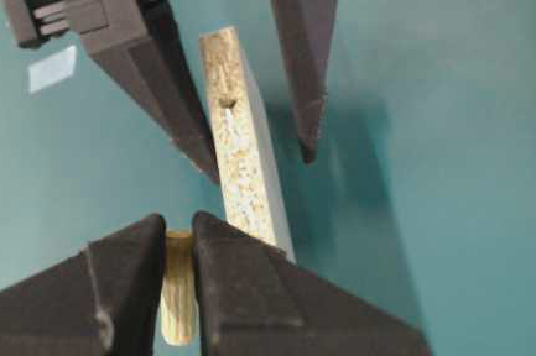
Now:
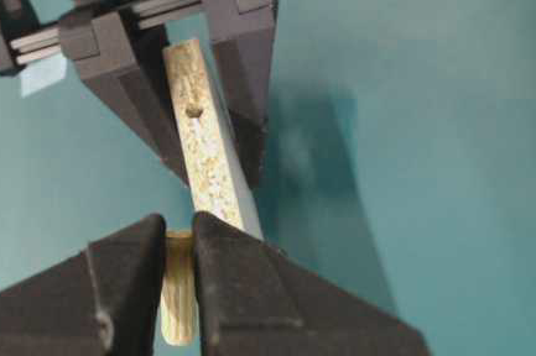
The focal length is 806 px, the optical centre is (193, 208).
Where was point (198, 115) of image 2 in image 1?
[231, 105]
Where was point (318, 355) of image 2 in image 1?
on the gripper
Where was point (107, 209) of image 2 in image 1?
[133, 200]
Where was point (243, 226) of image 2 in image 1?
[275, 218]
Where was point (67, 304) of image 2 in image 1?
on the gripper
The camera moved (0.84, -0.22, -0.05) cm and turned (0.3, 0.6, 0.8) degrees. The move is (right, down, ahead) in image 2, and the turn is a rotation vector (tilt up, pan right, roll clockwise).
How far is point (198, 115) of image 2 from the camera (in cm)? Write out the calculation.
In image 1: (231, 105)
Lens distortion: small
Without the rotation = (231, 105) rotated by (-0.3, -0.6, -0.8) degrees = (221, 109)
Disparity in x = 221 - 198 = 23 px
Pixels from centre = 221 - 193 = 28 px
Depth = (focal length × move right - pixels from centre × move ahead) / disparity = (806 × 0.84 - 28 × (-0.05)) / 23 = (677.04 - (-1.4)) / 23 = 678.44 / 23 = 29.5 cm
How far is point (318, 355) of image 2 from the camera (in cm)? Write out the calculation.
In image 1: it moves with the camera, so can't triangulate
Depth ≈ 8.6 cm
